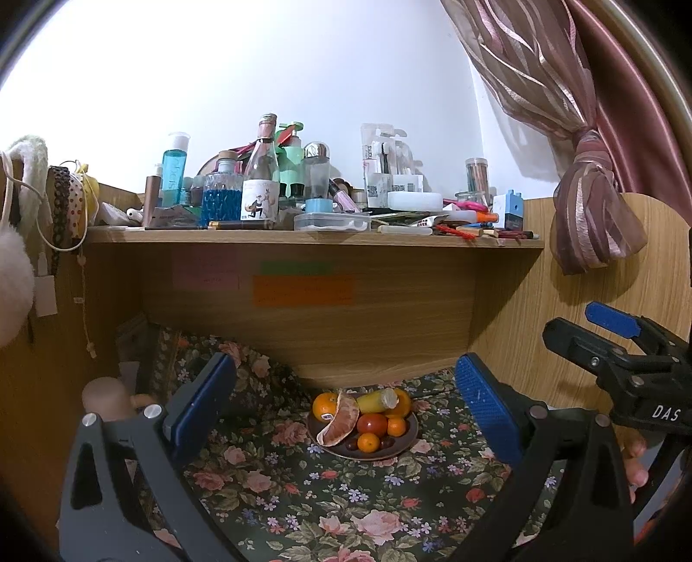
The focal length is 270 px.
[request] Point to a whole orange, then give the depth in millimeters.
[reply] [325, 404], 424 mm
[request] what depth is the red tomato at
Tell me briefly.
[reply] The z-distance from the camera to the red tomato is 384 mm.
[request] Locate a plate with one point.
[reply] [397, 445]
